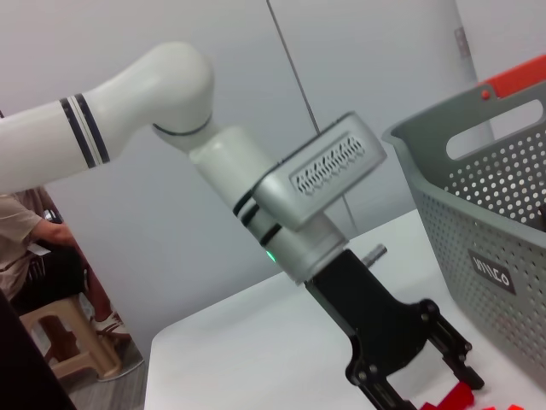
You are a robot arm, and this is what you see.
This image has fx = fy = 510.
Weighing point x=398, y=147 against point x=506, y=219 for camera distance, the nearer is point x=506, y=219.
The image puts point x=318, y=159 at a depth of 14.3 inches.
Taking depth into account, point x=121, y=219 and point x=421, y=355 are 19.3 inches apart.
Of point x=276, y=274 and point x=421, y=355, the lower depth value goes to point x=421, y=355.
